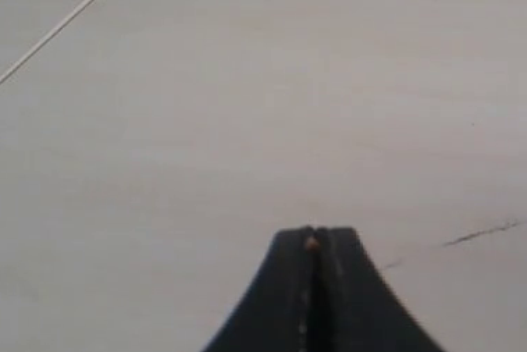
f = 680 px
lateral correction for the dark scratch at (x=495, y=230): Right
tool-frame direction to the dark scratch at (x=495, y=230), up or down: Down
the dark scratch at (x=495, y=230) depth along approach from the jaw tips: 0.239 m
